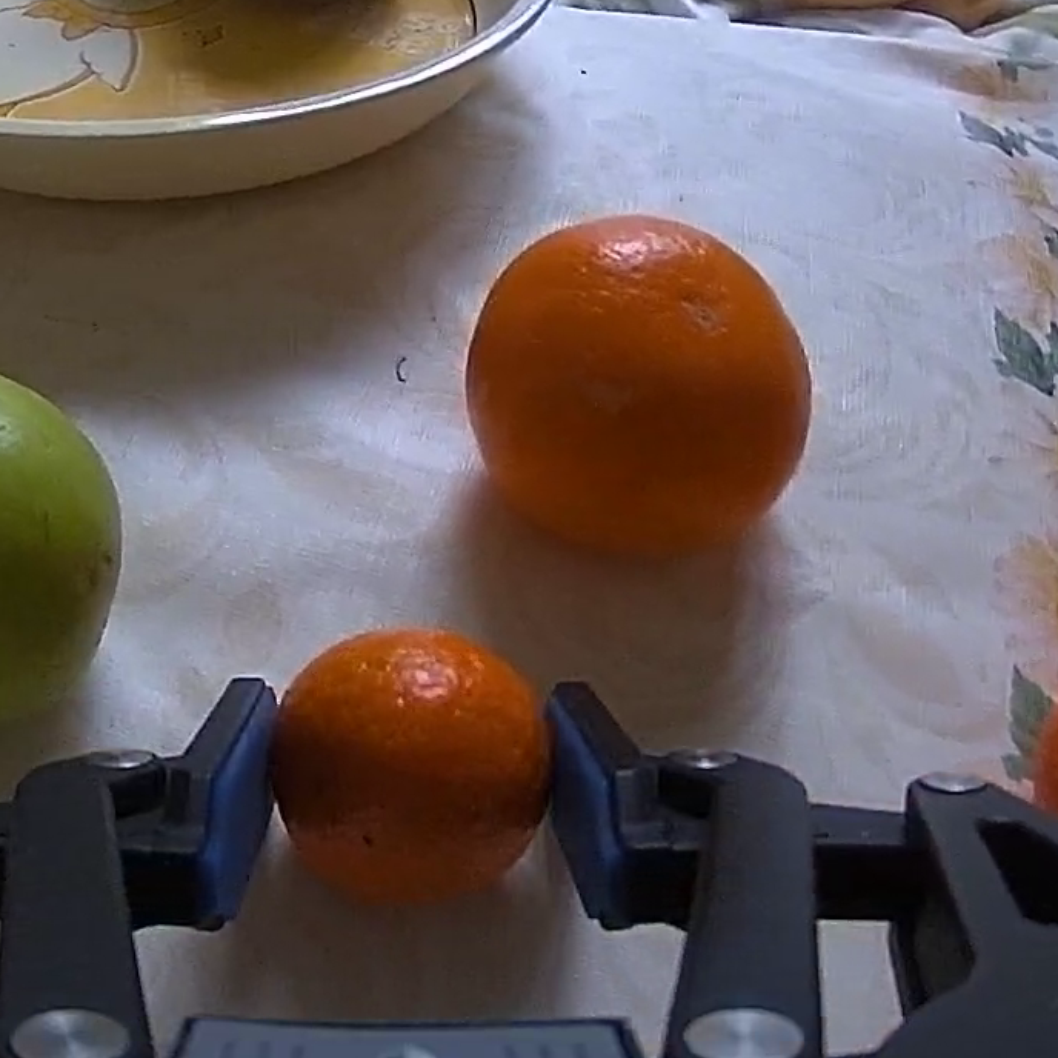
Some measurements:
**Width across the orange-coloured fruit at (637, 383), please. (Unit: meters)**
approximately 0.055 meters

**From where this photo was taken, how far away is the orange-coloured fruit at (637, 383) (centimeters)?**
approximately 16.7 centimeters

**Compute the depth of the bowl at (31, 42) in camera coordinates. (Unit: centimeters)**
approximately 28.0 centimeters

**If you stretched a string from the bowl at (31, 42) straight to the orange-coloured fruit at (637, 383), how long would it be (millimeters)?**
approximately 198 millimeters

